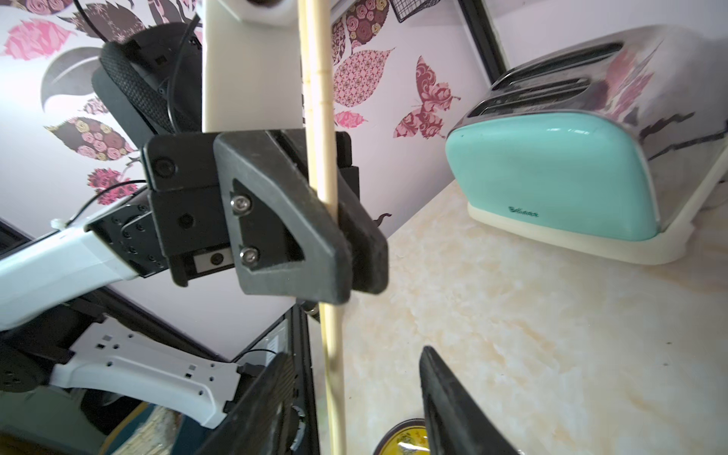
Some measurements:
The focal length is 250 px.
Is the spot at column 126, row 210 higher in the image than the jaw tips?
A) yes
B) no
A
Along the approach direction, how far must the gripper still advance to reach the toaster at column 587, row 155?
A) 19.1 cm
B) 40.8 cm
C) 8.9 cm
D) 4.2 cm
A
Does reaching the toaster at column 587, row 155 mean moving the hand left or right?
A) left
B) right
B
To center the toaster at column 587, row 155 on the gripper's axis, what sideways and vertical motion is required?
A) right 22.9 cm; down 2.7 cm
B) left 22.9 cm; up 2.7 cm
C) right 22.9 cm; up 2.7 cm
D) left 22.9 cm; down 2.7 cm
C
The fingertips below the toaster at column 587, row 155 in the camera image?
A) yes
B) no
A
